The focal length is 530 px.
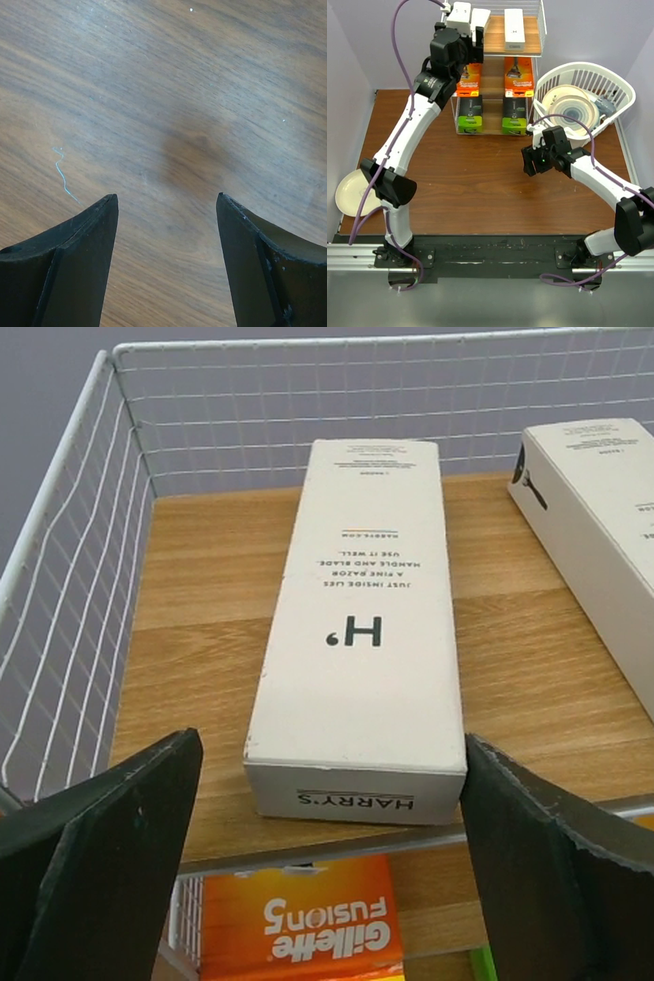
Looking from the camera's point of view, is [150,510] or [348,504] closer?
[348,504]

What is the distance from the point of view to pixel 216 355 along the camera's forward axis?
0.231 metres

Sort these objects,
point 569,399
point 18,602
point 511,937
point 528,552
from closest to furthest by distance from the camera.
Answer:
point 511,937 < point 18,602 < point 528,552 < point 569,399

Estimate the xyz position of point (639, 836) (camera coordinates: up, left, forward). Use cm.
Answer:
(-2.8, -4.8, 7.8)

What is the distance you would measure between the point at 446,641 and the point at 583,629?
0.084m

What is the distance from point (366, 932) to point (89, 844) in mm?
215

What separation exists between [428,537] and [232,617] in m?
0.083

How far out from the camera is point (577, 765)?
0.163 meters

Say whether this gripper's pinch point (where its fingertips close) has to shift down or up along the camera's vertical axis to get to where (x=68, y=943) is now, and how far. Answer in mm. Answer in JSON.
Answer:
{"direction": "down", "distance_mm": 18}

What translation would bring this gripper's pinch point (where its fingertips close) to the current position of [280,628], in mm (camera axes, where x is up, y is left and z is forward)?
(33, 13, 8)

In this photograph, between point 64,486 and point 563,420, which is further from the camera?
point 563,420

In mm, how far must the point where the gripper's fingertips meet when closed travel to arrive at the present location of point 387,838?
34

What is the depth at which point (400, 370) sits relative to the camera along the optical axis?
0.241 meters

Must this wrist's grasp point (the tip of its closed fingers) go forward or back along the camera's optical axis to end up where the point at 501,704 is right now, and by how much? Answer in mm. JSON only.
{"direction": "forward", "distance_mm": 32}

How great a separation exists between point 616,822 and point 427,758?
47 millimetres

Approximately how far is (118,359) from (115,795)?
20.3 cm

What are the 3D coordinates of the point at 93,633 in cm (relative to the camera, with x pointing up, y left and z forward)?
(0.7, 7.5, 17.5)

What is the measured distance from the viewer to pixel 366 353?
0.234 meters

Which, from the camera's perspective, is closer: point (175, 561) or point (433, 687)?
point (433, 687)

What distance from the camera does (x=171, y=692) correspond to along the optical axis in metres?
0.189

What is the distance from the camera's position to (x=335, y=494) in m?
0.201

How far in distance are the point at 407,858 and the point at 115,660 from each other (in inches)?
8.15

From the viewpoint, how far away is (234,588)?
225 millimetres

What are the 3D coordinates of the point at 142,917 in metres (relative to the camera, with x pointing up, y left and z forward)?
(-0.054, 0.038, 0.110)

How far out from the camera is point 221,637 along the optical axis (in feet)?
0.676

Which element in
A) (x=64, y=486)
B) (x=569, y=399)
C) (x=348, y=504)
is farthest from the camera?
(x=569, y=399)

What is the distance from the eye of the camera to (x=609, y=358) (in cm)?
24.3
